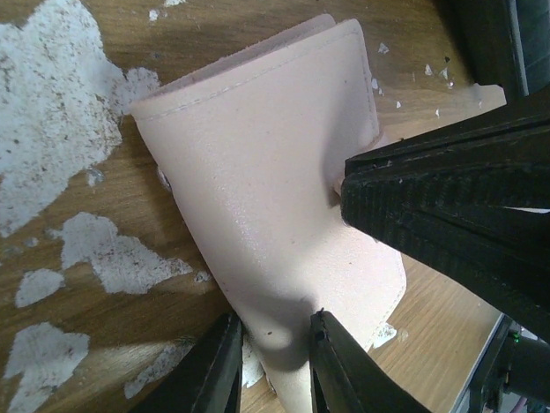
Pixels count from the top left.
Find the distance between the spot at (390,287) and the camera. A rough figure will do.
131 mm

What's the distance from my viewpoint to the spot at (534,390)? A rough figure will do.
347 mm

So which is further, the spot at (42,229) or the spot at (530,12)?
The spot at (530,12)

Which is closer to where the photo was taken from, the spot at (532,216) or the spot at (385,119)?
The spot at (532,216)

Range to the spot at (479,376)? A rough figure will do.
328 mm

